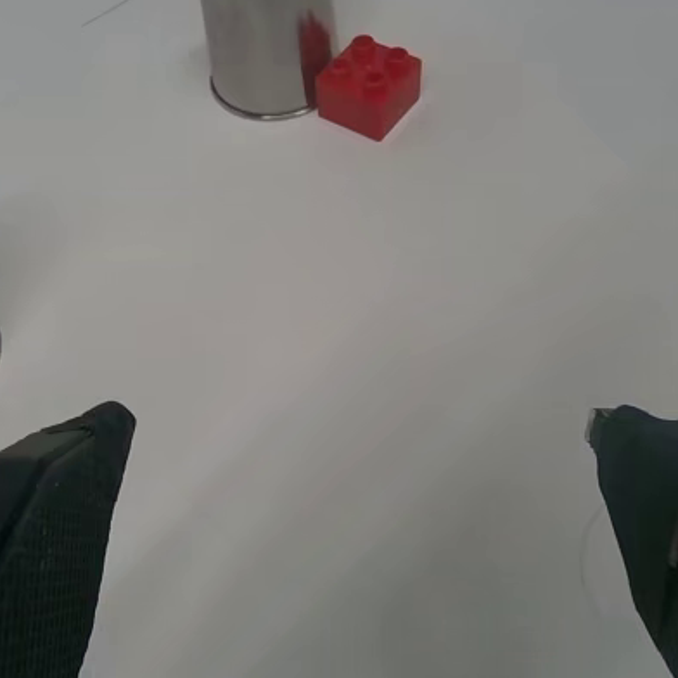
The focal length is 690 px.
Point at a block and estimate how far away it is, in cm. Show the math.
Pixel: (369, 87)
Edges: (326, 67), (412, 105)
Span in the image = sqrt((412 - 326)^2 + (105 - 67)^2) = 94 px
Actual span ≈ 3.5 cm
Distance from the camera = focal length * actual span / span in the image = 690 * 3.5 / 94 = 25.7 cm
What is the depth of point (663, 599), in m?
0.080
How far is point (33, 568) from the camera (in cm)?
6.7
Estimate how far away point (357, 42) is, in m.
0.260
